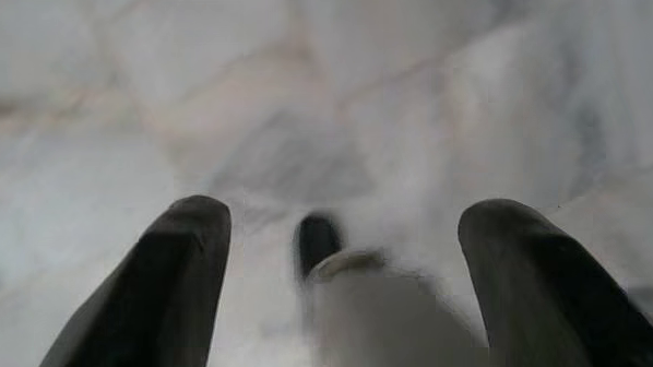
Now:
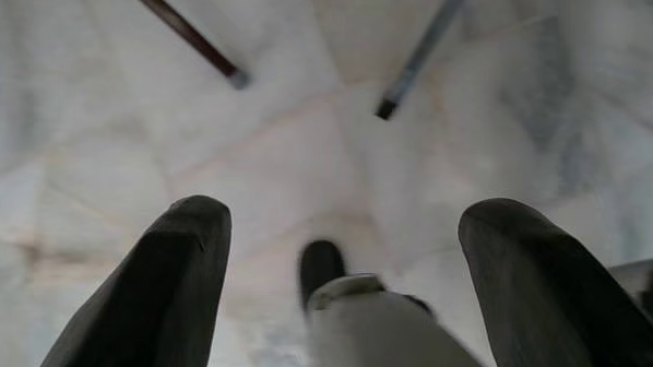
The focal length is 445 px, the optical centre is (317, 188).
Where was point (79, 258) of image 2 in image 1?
[8, 108]
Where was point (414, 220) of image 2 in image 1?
[347, 53]
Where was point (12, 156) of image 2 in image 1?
out of view
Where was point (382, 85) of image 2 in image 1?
out of view
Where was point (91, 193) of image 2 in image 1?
[17, 42]
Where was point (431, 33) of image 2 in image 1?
out of view
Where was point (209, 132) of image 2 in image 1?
out of view
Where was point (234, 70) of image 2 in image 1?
out of view
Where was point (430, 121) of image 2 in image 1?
out of view
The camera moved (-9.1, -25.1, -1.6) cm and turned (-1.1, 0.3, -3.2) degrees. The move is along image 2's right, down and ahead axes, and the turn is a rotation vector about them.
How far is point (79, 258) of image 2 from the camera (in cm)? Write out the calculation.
Match in image 1: (8, 108)
Lens distortion: small
With the camera's turn undone = (8, 108) rotated by (1.1, -0.3, 3.2) degrees = (9, 81)
Disparity in y = 81 - 258 = -177 px
Pixels from centre = 81 - 188 = -107 px
Depth = (focal length × move down - pixels from centre × move ahead) / disparity = (445 × (-25.1) - (-107) × (-1.6)) / (-177) = (-11169.5 - 171.2) / (-177) = -11340.7 / (-177) = 64.1 cm
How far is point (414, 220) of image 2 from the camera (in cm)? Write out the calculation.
Match in image 1: (347, 53)
Lens distortion: small
With the camera's turn undone = (347, 53) rotated by (1.1, -0.3, 3.2) degrees = (353, 46)
Disparity in y = 46 - 220 = -174 px
Pixels from centre = 46 - 188 = -142 px
Depth = (focal length × move down - pixels from centre × move ahead) / disparity = (445 × (-25.1) - (-142) × (-1.6)) / (-174) = (-11169.5 - 227.2) / (-174) = -11396.7 / (-174) = 65.5 cm
